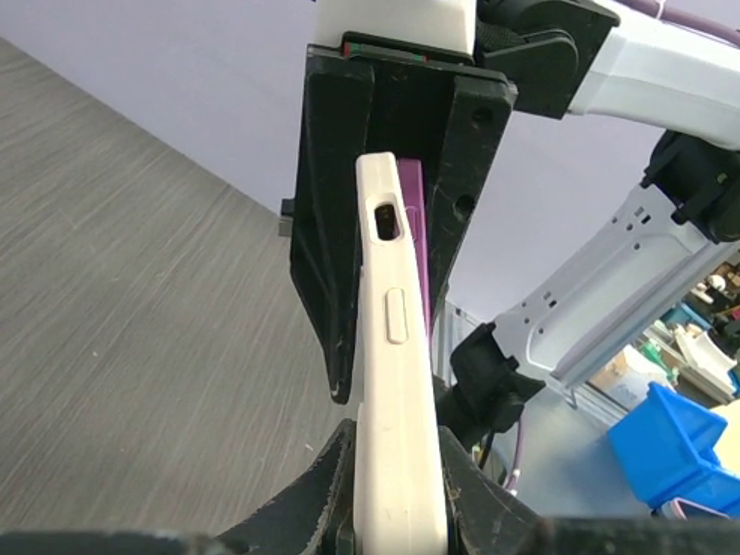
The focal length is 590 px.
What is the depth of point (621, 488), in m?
0.85
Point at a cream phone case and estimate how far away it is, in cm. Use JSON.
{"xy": [400, 503], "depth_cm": 8.3}
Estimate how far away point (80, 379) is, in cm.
44.3
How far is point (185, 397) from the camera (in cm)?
49.1
